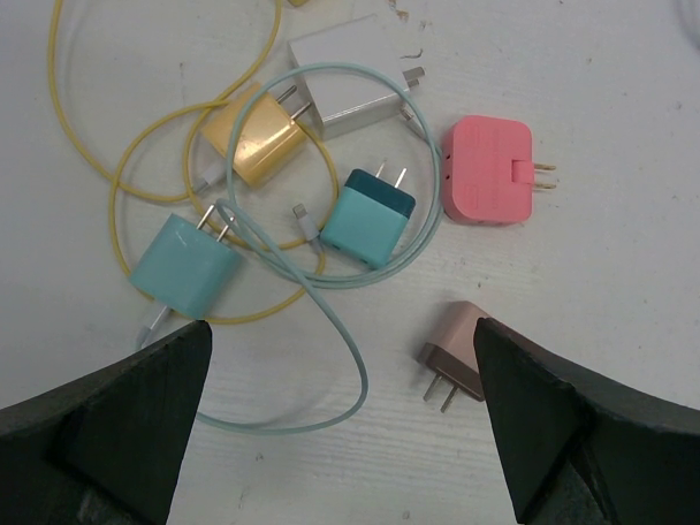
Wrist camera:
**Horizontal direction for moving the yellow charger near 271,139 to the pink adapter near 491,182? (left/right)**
right

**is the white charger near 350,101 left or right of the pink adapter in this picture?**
left

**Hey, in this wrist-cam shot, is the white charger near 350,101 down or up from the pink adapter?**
up

